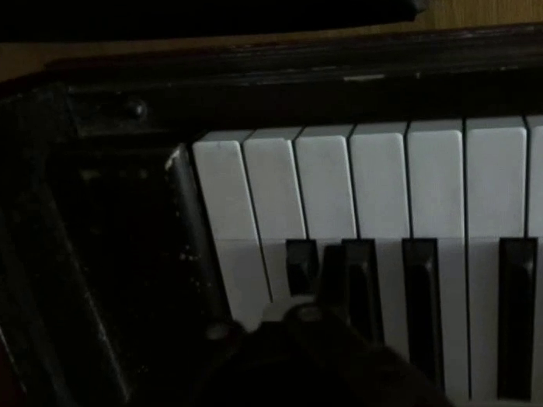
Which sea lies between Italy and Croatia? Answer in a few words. The Adriatic Sea
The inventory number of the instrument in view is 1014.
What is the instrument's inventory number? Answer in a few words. It is 1014
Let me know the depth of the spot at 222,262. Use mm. 271 millimetres
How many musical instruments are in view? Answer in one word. One
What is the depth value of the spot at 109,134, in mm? 278 millimetres
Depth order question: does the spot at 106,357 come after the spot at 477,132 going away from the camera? Yes
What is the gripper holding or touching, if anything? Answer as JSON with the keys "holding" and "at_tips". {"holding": "unclear", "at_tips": "small pale rounded thing"}
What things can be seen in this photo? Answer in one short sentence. There is a dark-cased piano with white and black keys, a dark gripper and part of a light brown wooden surface.
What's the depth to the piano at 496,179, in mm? 216 millimetres
